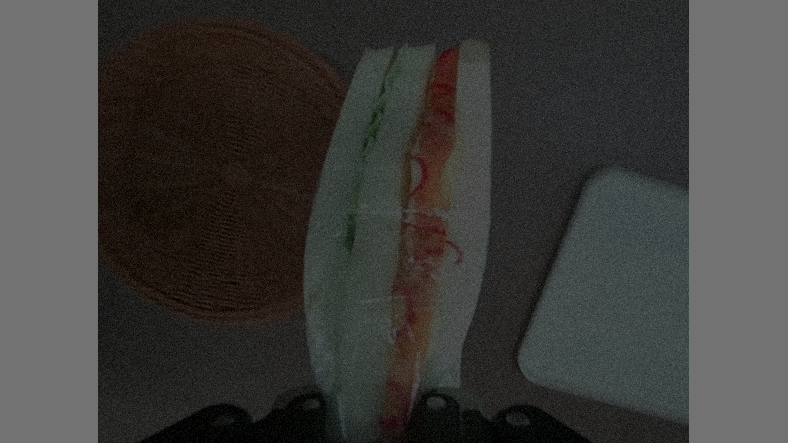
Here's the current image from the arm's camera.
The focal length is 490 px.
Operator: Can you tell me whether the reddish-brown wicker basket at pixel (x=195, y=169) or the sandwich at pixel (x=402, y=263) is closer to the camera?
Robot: The sandwich
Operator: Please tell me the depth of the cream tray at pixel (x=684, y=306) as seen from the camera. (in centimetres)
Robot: Roughly 56 centimetres
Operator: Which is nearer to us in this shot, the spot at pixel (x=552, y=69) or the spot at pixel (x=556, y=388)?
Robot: The spot at pixel (x=552, y=69)
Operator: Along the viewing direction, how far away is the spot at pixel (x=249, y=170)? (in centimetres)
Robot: Roughly 51 centimetres
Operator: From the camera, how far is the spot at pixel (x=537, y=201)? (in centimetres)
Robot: Roughly 53 centimetres
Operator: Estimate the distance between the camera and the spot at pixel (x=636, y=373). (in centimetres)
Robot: Roughly 58 centimetres
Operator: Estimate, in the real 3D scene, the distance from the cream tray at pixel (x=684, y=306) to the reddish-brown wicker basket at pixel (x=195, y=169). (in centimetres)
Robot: Roughly 57 centimetres
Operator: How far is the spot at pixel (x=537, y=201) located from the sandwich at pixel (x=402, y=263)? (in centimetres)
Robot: Roughly 42 centimetres
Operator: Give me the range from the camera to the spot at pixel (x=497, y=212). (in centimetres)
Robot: Roughly 53 centimetres
